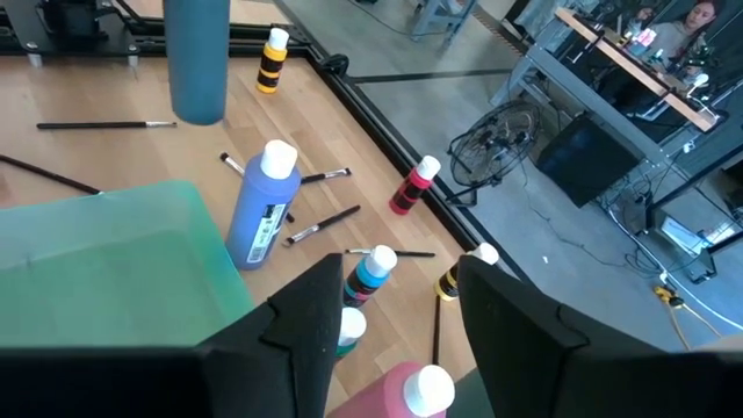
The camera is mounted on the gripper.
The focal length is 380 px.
Q1. What distance is the pink-red bottle near (419, 180) from the camera at? In cm, please. Round it.
A1. 53

Q2. Looking at the gripper, is the blue bottle near (272, 179) off to its left or its right?
A2. left

Q3. If the hand keeps moving straight where it points, how far until the fingertips are level with the blue bottle near (272, 179)? In cm, please. Round it.
A3. 21

Q4. How far left or right of the fingertips is the pink-red bottle near (419, 180)? In cm, please. Round it. Positive means left.
A4. -6

